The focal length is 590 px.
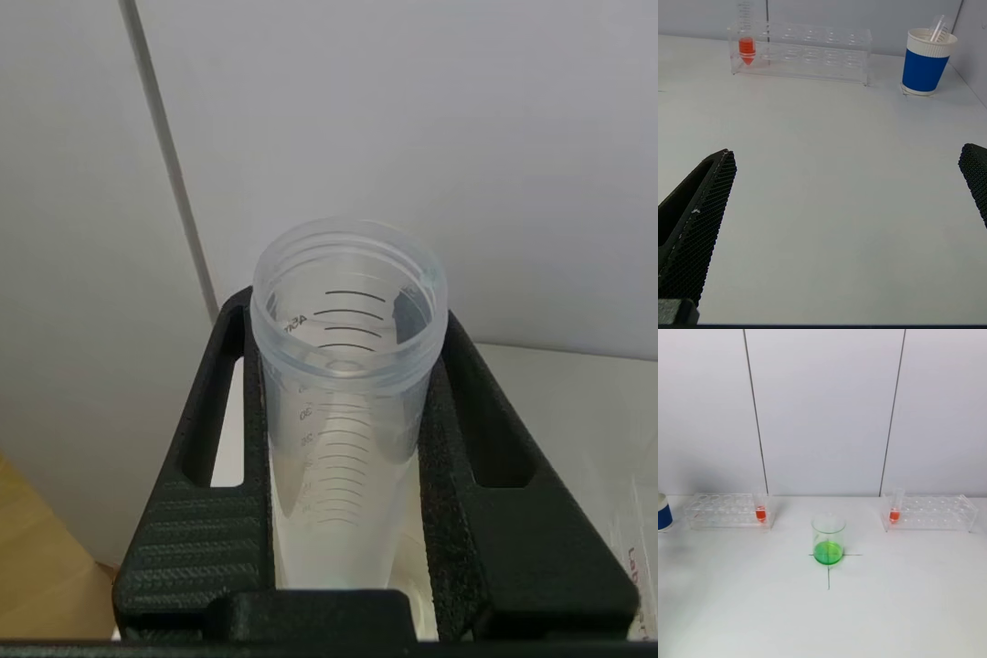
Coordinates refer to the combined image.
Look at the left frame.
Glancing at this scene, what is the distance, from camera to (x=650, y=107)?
0.233 m

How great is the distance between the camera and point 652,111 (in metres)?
0.234

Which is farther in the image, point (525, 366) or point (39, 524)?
point (39, 524)

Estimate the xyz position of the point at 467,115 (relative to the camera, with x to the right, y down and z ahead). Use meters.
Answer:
(0.056, -0.088, 0.247)

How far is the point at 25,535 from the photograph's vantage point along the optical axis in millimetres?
1088

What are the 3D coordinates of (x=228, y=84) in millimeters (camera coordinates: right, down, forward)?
(-44, -108, 255)

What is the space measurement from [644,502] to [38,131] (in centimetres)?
33.2

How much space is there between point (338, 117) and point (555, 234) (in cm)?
11.5

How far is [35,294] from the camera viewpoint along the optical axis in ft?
1.435

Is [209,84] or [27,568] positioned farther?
[27,568]

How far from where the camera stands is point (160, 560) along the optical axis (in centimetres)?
6.8

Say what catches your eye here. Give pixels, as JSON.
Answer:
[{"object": "empty tube", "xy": [343, 402]}]

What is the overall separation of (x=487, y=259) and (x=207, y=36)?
167 millimetres

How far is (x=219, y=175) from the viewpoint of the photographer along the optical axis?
292mm

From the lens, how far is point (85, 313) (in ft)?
1.419

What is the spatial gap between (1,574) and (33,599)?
8.9cm

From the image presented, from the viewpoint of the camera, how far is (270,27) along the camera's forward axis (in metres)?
0.233

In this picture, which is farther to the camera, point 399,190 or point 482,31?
point 399,190
